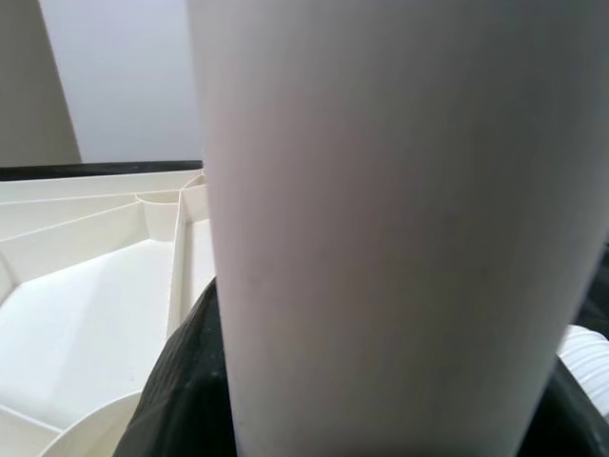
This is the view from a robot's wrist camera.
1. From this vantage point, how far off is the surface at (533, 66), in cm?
4.3 cm, roughly.
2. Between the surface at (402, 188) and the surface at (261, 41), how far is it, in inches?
Roughly 1.0 in.
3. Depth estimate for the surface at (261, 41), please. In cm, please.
Estimated at 4.7 cm.
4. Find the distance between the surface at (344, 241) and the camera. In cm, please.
The camera is 5.1 cm from the surface at (344, 241).
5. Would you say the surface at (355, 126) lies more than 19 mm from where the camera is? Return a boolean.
true
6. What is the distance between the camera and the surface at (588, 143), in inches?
That's 1.9 in.
